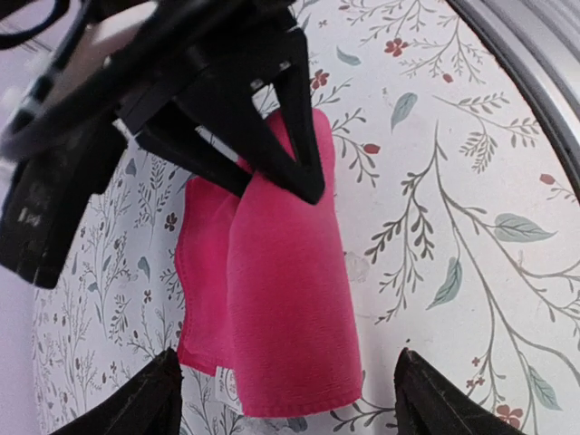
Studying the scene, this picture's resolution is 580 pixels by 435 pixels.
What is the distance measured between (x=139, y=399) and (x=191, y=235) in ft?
0.47

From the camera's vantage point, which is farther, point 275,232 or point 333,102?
point 333,102

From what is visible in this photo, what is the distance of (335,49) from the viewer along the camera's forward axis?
219mm

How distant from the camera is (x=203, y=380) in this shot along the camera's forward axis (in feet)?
0.62

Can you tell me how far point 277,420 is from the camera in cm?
15.4

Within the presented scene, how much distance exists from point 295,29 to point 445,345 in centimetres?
16.2

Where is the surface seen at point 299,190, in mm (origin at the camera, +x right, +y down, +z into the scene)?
(5, -10, 134)

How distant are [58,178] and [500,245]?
0.18 m

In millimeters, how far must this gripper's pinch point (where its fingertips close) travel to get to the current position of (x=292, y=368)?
13

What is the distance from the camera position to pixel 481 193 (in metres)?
0.14

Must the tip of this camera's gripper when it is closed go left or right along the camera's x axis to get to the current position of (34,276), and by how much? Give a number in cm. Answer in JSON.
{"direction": "left", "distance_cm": 6.5}

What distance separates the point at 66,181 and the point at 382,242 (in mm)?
144

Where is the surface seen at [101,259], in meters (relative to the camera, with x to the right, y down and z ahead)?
(-0.211, 0.053, 0.304)

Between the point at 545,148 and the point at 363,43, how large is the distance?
0.15 meters

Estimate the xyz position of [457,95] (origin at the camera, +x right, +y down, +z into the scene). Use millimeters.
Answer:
(103, -71, 159)

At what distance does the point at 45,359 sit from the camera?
0.34 m

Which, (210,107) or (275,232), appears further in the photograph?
(275,232)

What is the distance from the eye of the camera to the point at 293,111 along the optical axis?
136 millimetres

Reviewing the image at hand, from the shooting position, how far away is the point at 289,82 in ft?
0.43

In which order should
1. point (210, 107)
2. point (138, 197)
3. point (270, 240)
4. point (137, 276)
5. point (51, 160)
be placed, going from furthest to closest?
point (138, 197)
point (137, 276)
point (270, 240)
point (210, 107)
point (51, 160)

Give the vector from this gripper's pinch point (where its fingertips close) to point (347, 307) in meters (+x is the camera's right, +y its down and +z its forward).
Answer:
(0.025, -0.012, 0.032)

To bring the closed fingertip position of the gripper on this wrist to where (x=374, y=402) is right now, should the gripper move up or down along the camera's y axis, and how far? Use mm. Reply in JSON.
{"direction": "down", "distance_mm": 45}

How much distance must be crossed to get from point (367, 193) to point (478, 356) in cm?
10.6

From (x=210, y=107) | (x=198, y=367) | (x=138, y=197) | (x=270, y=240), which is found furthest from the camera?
(x=138, y=197)

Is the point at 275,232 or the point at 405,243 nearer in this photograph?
the point at 275,232

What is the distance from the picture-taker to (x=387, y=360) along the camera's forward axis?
0.14 m

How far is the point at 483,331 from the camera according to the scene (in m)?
0.12
